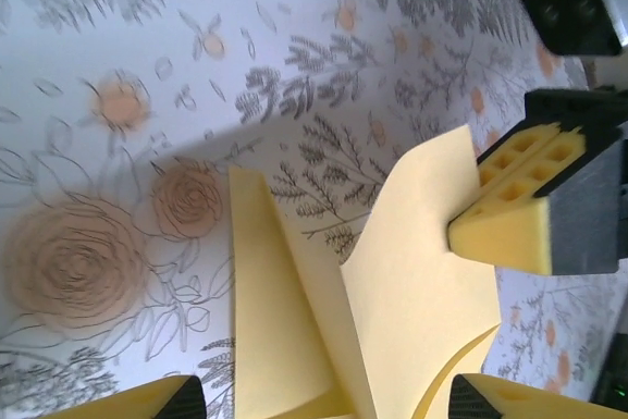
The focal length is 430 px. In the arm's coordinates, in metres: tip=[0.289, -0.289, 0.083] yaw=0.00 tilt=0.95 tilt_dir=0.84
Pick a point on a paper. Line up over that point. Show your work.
Paper: at (370, 336)
Spot straight below the gripper: (185, 370)
Gap right in the image ≈ 0.046 m
Gap up in the image ≈ 0.010 m
Image right, in the arm's axes = (cos(yaw), sin(yaw)) = (cos(0.00), sin(0.00)) = (1.000, 0.000)
Image up, in the arm's axes = (-sin(yaw), cos(yaw)) = (0.000, 1.000)
Move = gap right × image right + gap up × image up = 0.046 × (1.000, 0.000) + 0.010 × (0.000, 1.000) = (0.046, 0.010) m
Target = tip + move = (0.289, -0.289) + (0.046, 0.010) = (0.335, -0.279) m
Distance to move = √(0.046² + 0.010²) = 0.047 m
Lined up already (within 0.02 m)? 0.047 ≥ 0.02, so no
